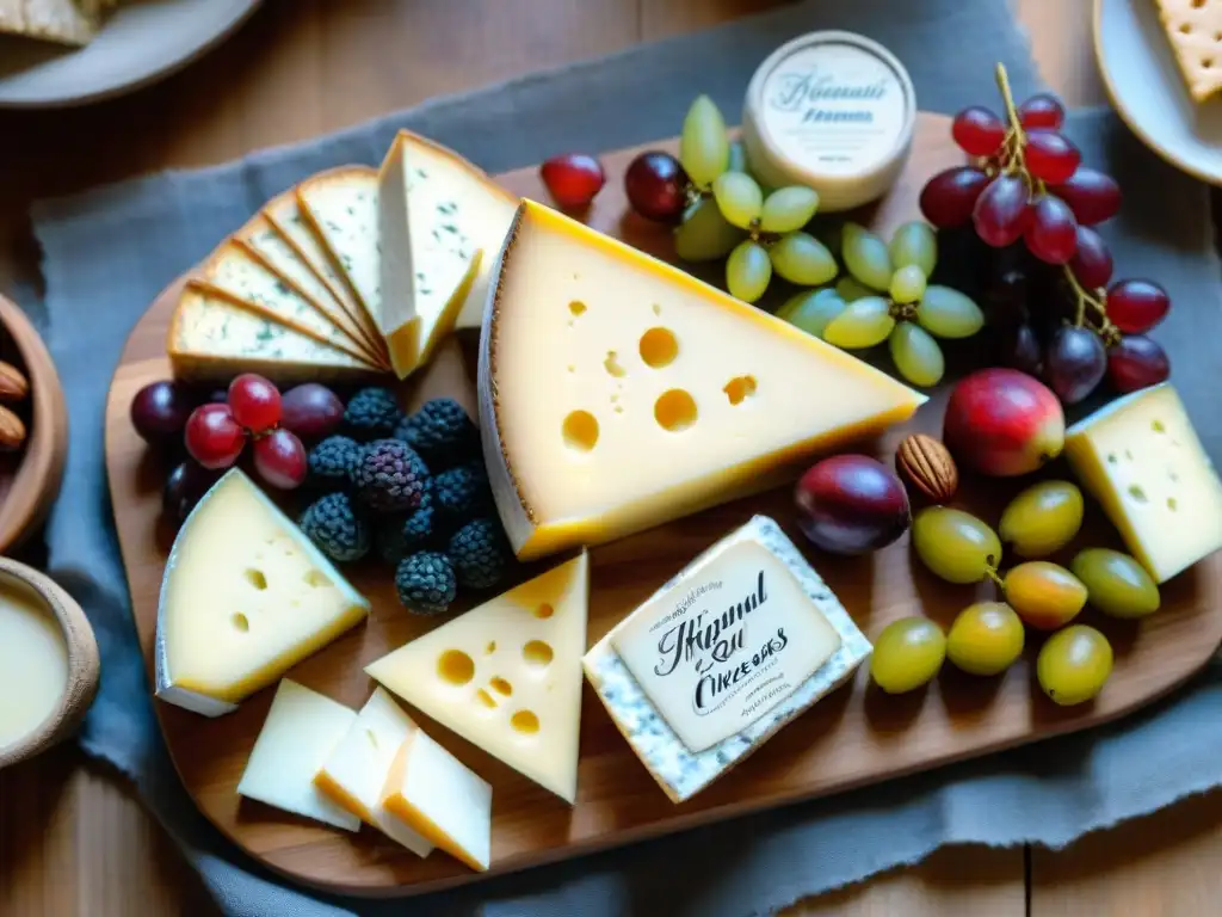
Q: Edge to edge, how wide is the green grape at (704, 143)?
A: 1.6 cm.
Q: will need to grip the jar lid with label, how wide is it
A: 6.0 cm.
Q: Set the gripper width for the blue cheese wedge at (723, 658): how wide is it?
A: 5.6 cm.
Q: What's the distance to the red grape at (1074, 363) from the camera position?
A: 57.0 cm.
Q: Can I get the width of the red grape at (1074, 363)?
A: 2.0 cm.
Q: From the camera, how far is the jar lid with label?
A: 58.9 cm.
